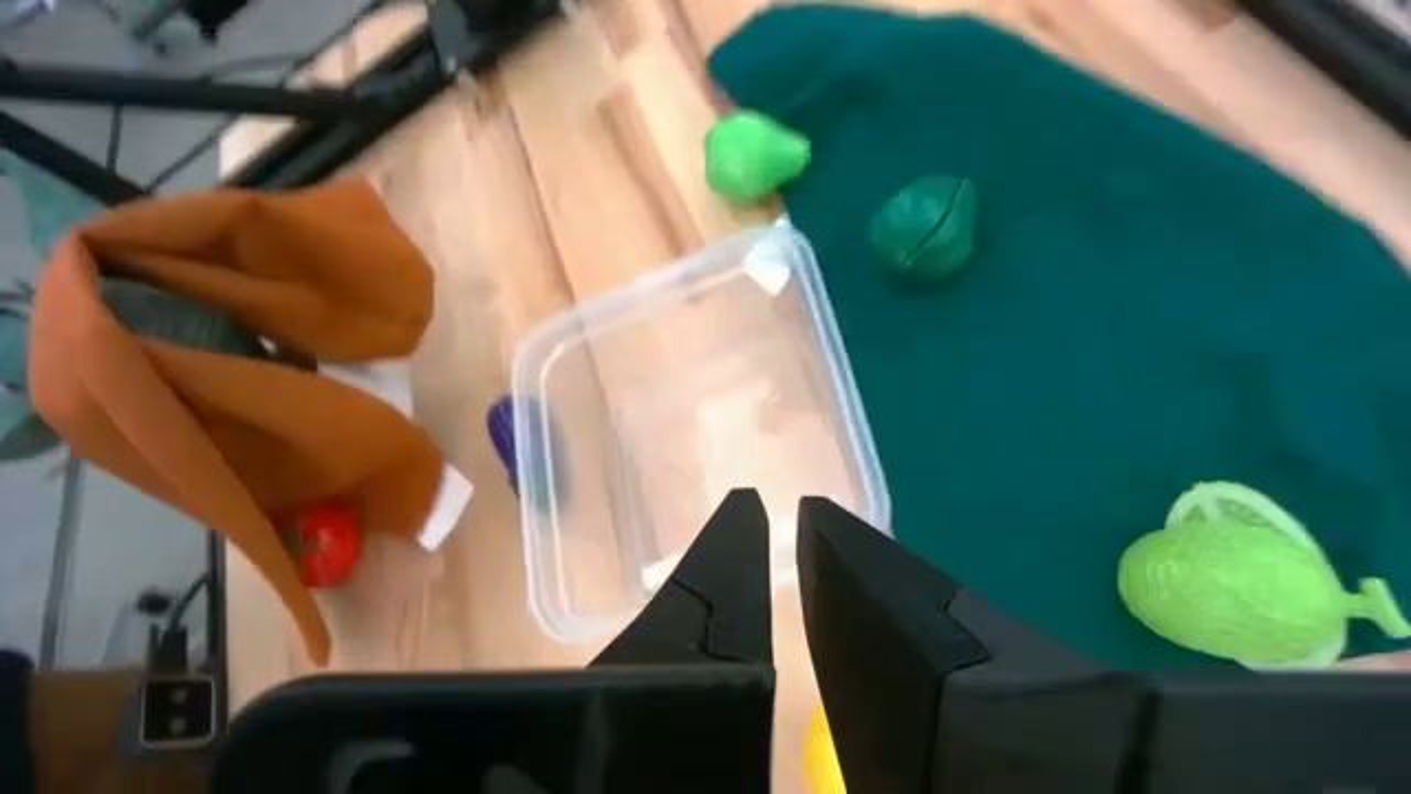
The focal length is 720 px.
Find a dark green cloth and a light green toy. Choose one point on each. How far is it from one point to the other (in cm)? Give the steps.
Dark green cloth: at (1158, 349), depth ≈ 31.4 cm
Light green toy: at (1226, 581), depth ≈ 24.8 cm
Offset in the image plane ≈ 8.7 cm
Depth offset = 31.4 − 24.8 = 6.6 cm
Distance = √(offset in the image plane² + depth offset²) = √(8.7² + 6.6²) = 10.9 cm
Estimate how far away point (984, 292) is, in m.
0.356
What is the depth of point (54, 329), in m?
0.300
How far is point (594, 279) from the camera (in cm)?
47.2
